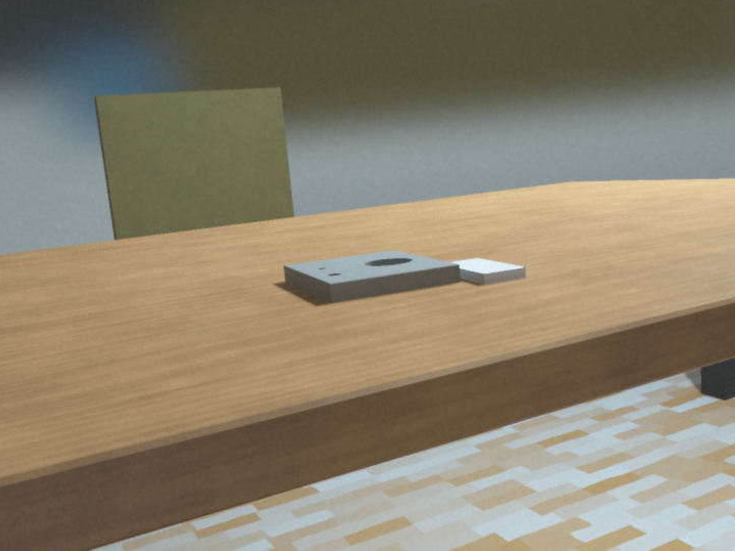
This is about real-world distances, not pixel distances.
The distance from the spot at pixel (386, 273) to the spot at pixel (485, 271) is 61 millimetres.
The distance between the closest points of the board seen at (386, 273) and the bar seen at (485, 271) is 7 millimetres.
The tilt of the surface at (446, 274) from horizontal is 90°.
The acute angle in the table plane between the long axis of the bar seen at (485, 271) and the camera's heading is 20°.
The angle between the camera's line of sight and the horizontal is 9°.
